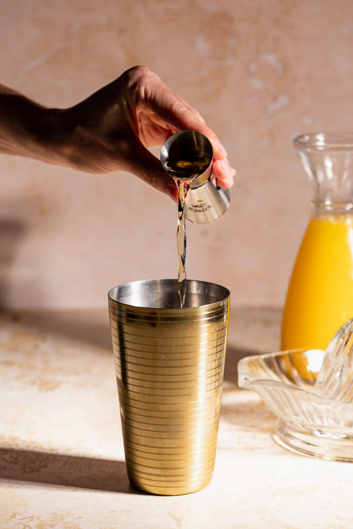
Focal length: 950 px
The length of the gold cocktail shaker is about 5.9in.
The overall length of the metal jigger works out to 2.9in.
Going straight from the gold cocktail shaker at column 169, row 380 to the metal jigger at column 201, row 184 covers 6.7in.
